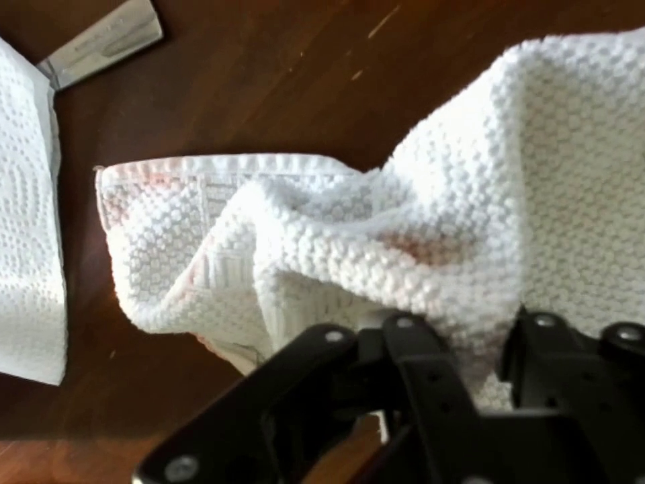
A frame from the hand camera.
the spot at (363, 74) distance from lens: 19 cm
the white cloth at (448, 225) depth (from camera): 14 cm
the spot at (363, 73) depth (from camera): 19 cm
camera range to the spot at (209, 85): 21 cm
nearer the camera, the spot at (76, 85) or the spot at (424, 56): the spot at (424, 56)
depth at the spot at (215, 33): 20 cm
